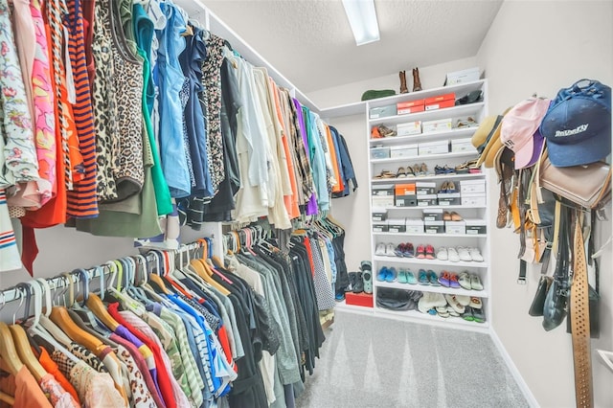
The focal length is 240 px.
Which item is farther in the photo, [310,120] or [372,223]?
[372,223]

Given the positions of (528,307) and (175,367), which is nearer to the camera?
(175,367)

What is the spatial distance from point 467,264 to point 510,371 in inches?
31.6

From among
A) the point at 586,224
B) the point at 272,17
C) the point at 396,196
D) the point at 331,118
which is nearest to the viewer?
the point at 586,224

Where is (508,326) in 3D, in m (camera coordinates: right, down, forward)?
(1.46, 0.89, 1.77)

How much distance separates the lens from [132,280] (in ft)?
2.90

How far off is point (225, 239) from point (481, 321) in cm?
238

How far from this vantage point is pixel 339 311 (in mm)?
2674

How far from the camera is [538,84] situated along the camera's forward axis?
1.26 meters

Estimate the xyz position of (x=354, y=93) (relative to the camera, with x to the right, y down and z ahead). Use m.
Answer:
(0.57, -1.30, 2.87)

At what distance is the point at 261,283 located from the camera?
3.89 feet

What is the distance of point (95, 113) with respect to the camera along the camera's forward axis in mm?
570

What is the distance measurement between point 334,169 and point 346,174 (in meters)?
0.30

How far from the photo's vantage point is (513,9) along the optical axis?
4.95 feet

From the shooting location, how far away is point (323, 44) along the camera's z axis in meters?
2.10

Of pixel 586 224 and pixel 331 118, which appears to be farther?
pixel 331 118

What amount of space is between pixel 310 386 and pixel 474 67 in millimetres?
3074

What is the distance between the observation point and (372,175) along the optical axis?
265 centimetres

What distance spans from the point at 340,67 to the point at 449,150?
1368 mm

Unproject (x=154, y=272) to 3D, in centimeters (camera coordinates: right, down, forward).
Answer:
(-63, 28, 100)

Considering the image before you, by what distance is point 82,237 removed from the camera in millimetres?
925

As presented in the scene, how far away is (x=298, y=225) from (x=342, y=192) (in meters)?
0.93

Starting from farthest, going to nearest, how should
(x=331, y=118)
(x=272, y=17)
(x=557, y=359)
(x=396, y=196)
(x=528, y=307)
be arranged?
(x=331, y=118) → (x=396, y=196) → (x=272, y=17) → (x=528, y=307) → (x=557, y=359)
